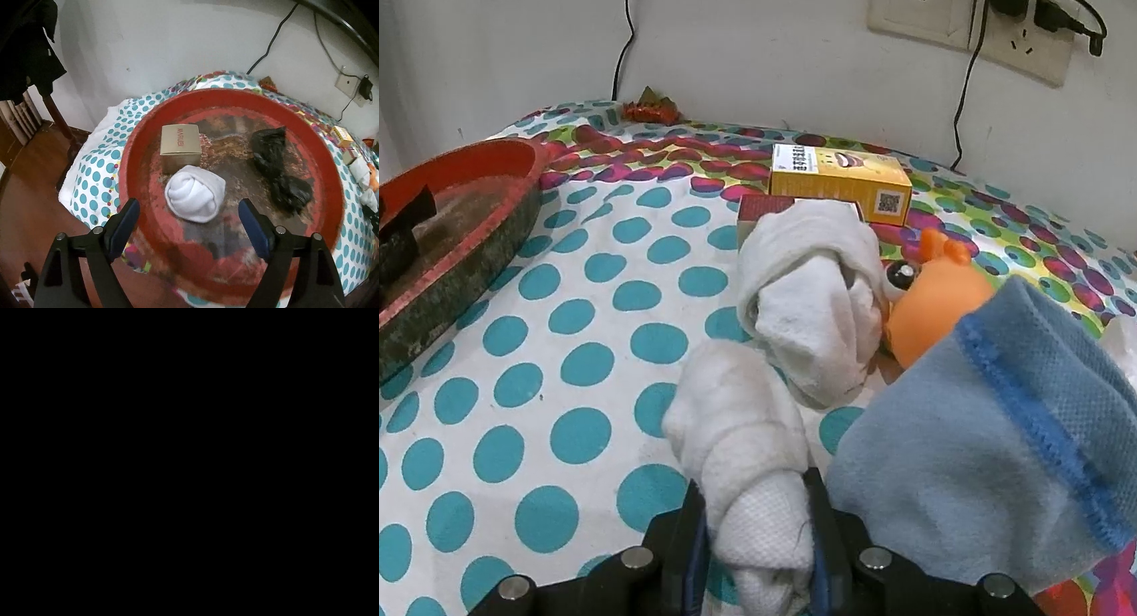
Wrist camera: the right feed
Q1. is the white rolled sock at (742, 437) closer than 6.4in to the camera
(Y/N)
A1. Y

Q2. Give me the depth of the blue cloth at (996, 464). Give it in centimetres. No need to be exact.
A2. About 6cm.

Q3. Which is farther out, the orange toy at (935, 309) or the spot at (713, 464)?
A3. I'd go with the orange toy at (935, 309).

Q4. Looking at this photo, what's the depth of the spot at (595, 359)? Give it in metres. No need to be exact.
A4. It's roughly 0.16m from the lens.

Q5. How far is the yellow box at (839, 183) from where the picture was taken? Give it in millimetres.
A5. Approximately 234mm.

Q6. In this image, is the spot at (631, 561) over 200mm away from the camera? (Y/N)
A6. N

